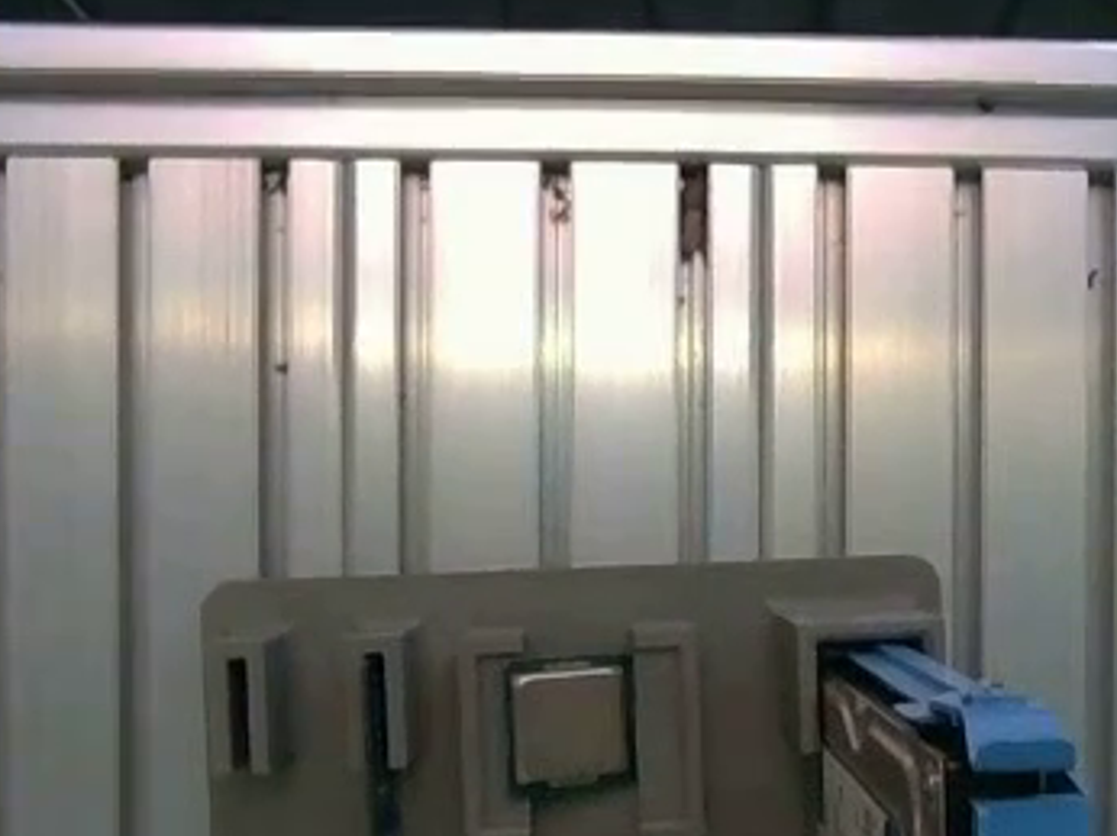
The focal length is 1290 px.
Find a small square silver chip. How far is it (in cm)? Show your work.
Position in the image: (569, 727)
Opposite edges: (566, 664), (572, 790)
Apparent size = √((572 − 566)² + (790 − 664)²) = 126 px
Physical size ≈ 3.5 cm
Depth = focal length × physical size / apparent size = 1290 × 3.5 / 126 = 35.8 cm
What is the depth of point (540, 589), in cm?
35.8
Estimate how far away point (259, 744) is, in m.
0.333
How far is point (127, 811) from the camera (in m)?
0.362
